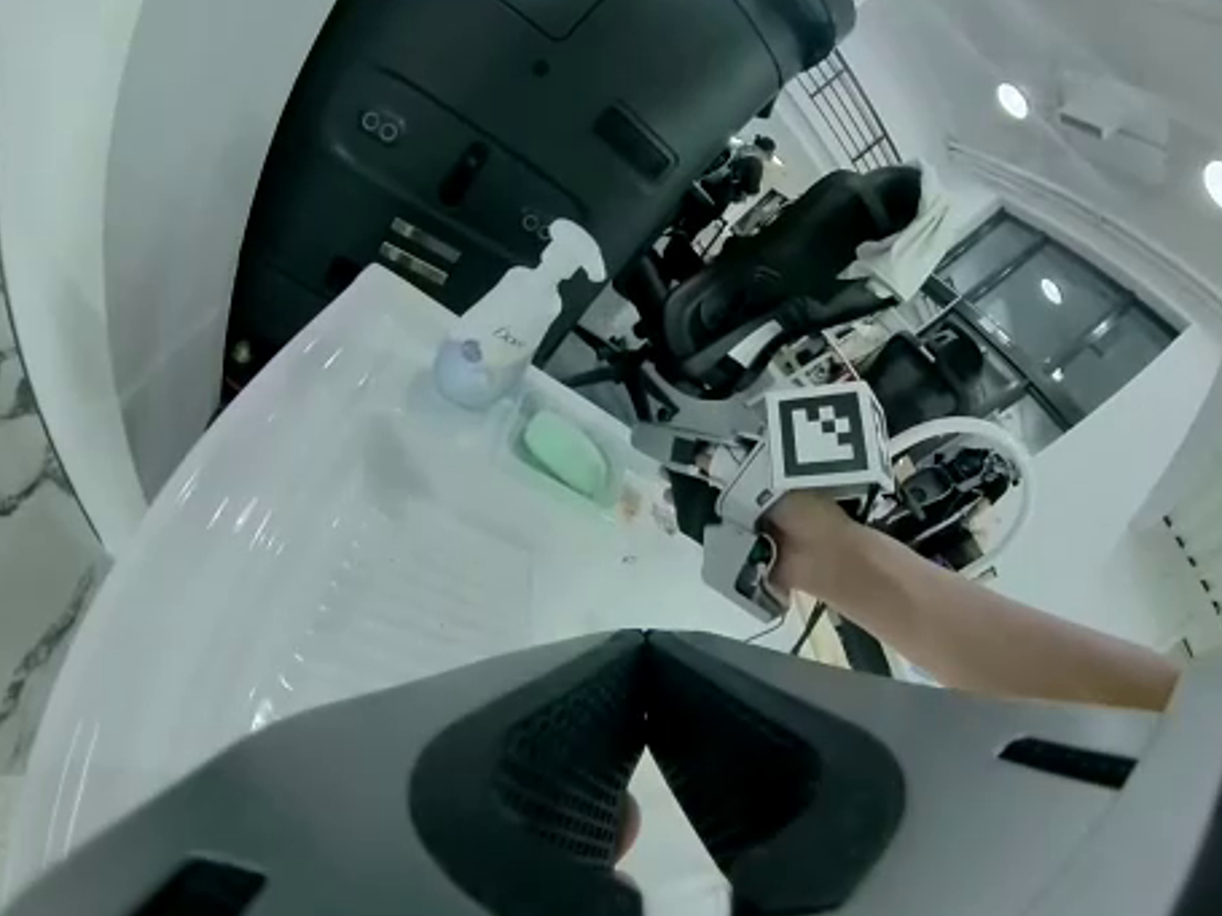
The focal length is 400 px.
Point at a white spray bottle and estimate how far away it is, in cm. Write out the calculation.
Location: (492, 342)
Opposite edges: (491, 289), (541, 338)
Size in pixels = √((541 - 491)² + (338 - 289)²) = 70 px
Real size ≈ 5.0 cm
Depth = focal length × real size / size in pixels = 400 × 5.0 / 70 = 28.6 cm
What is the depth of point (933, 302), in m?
5.266
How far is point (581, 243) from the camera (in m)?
0.247
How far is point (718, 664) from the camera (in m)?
0.084
